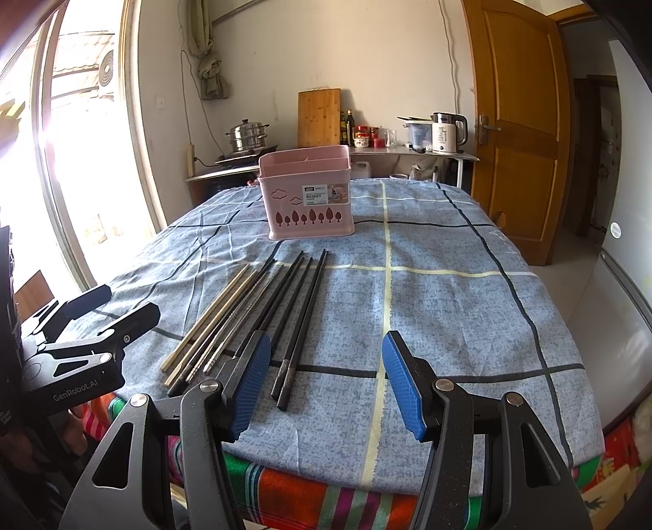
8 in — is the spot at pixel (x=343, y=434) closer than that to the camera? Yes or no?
Yes
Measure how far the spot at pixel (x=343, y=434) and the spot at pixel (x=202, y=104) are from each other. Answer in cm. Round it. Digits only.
208
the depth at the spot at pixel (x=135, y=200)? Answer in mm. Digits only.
1277
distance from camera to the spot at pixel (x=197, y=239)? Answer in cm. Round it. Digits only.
46
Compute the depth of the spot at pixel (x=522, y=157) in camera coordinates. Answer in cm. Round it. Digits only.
105
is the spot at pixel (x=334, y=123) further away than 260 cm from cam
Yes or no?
No
